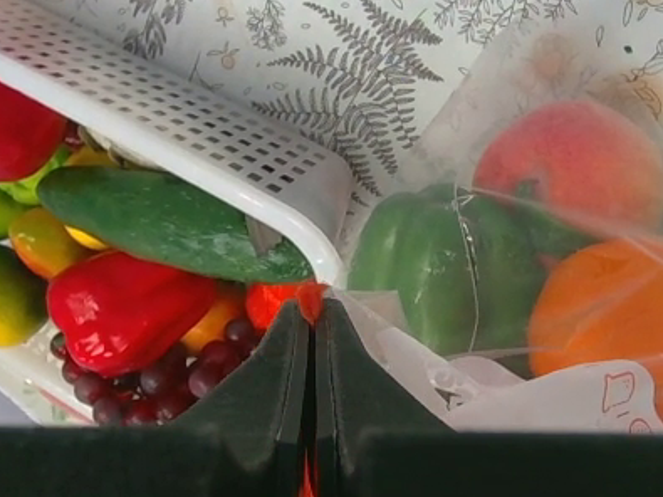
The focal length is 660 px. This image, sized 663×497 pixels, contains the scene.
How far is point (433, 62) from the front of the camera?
31.2cm

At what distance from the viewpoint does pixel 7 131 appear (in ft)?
1.055

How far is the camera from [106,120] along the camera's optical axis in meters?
0.279

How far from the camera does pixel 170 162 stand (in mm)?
276

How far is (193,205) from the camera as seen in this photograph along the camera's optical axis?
11.76 inches

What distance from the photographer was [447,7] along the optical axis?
294 millimetres

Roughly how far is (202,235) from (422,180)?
120 mm

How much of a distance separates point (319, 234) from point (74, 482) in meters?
0.235

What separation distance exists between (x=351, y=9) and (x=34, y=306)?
29.1 cm

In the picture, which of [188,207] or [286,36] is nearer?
[188,207]

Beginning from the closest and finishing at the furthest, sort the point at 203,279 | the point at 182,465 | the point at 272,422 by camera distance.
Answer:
the point at 182,465, the point at 272,422, the point at 203,279

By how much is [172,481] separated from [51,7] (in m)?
0.434

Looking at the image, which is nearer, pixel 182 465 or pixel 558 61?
pixel 182 465

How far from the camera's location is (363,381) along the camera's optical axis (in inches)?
3.78

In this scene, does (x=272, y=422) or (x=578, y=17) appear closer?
(x=272, y=422)

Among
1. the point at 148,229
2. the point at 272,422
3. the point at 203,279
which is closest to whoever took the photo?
the point at 272,422

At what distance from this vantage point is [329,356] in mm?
107

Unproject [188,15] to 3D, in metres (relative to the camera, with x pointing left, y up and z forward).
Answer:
(0.079, 0.128, 0.359)

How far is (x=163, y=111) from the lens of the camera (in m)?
0.325

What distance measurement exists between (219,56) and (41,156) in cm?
11.0

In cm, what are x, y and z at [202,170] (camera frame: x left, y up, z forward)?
(5.4, 3.3, 27.3)

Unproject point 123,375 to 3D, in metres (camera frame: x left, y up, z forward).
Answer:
(0.131, -0.080, 0.414)

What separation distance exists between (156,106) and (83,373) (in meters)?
0.196
